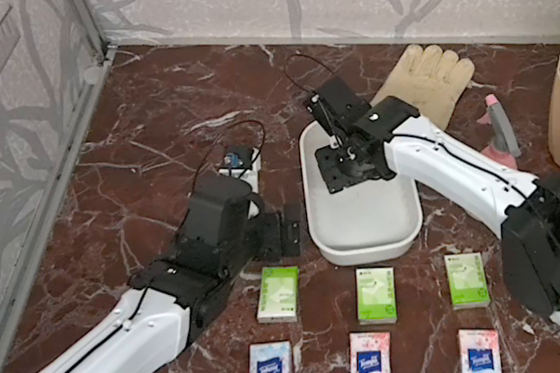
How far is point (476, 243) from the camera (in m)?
0.96
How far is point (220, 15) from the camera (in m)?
1.23
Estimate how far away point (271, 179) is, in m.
1.04
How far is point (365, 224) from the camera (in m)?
0.98
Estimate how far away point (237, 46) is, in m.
1.23
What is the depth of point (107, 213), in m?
1.00
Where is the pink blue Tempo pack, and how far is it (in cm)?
(270, 363), 82.1 cm
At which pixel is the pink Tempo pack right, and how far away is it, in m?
(369, 350), 0.834 m
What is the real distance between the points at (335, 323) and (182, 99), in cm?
50.0
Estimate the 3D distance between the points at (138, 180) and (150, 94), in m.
0.18
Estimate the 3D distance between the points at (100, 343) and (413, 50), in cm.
80.4
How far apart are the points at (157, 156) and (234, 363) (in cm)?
37.4
